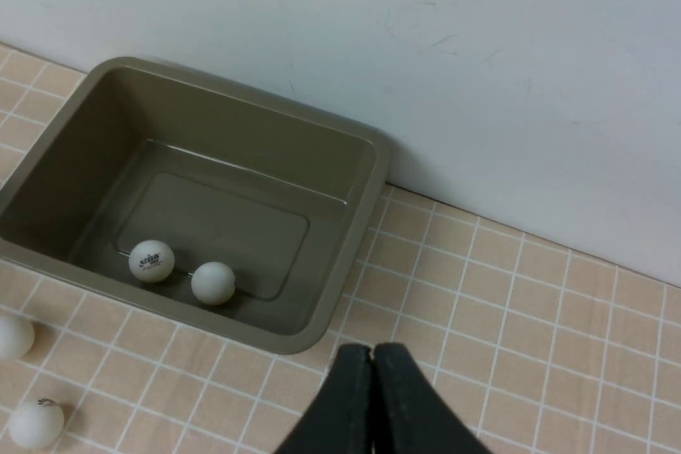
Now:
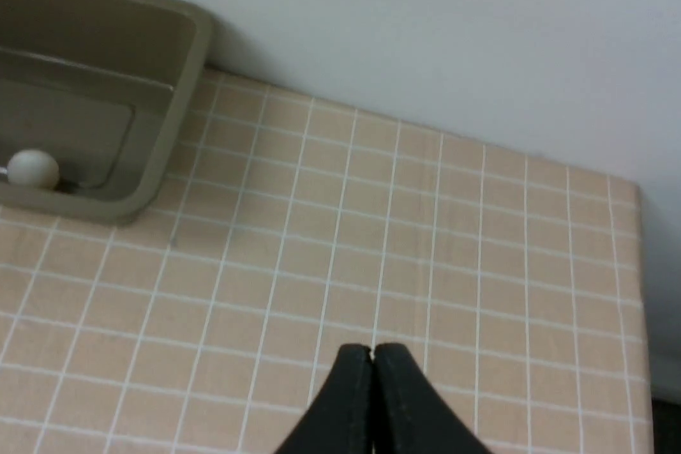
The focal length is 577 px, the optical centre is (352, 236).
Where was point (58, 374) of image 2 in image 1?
out of view
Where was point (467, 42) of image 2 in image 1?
[662, 195]
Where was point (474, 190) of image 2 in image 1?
[650, 339]
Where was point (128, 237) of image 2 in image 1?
[290, 353]
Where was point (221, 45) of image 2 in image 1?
[396, 165]
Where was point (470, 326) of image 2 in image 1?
out of view
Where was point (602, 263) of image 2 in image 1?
out of view
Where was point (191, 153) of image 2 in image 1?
[355, 271]
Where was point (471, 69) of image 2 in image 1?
[663, 218]
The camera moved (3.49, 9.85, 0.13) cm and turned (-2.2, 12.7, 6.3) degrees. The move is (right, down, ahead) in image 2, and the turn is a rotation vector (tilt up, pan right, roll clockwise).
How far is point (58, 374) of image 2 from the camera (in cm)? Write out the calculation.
Match in image 1: out of view, so can't triangulate
Depth ≈ 44.9 cm
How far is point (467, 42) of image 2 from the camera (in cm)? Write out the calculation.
Match in image 1: (662, 195)
Lens distortion: small
Without the rotation = (662, 195) rotated by (2.2, -12.7, -6.3) degrees = (507, 153)
Disparity in y = 153 - 42 = 111 px
Pixels from centre = 153 - 236 = -83 px
Depth = (focal length * move down - pixels from centre * move ahead) / disparity = (577 * 9.85 - (-83) * 0.13) / 111 = (5683.45 - (-10.79)) / 111 = 5694.24 / 111 = 51.3 cm
